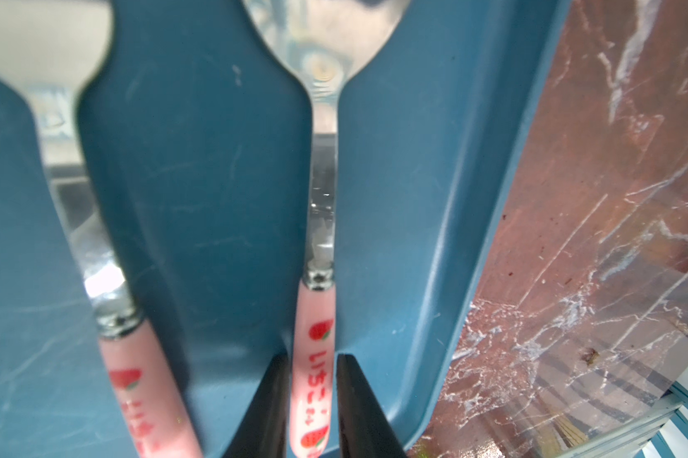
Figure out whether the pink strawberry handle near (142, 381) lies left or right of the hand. That's left.
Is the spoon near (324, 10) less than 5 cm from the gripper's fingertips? No
